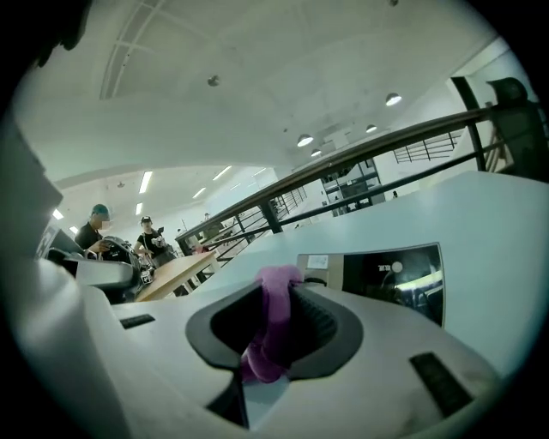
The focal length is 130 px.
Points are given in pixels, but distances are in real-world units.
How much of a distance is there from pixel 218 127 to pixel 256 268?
3.352 m

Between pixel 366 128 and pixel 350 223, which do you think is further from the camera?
pixel 366 128

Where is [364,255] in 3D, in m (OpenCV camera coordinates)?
(0.087, 0.038, 0.110)

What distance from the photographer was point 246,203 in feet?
2.718

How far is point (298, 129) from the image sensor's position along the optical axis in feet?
13.670

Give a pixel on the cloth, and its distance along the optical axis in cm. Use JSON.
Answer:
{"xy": [275, 322], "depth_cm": 8.7}

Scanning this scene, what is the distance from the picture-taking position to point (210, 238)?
2.169 metres

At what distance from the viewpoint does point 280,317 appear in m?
0.089

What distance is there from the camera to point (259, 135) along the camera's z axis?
12.296 ft

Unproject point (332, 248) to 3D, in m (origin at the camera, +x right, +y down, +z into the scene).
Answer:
(0.157, 0.086, 0.334)

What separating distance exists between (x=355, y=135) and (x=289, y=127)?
10.434 ft

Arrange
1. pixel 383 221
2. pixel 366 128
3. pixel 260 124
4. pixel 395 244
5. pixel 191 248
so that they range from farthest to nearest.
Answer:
1. pixel 366 128
2. pixel 260 124
3. pixel 191 248
4. pixel 383 221
5. pixel 395 244

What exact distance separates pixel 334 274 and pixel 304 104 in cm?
459.6

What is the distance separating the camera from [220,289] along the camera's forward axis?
328mm

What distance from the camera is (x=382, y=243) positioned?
242 millimetres

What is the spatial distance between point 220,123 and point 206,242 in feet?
8.873

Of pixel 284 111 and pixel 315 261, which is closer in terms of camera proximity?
pixel 315 261

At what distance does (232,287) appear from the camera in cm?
31.9
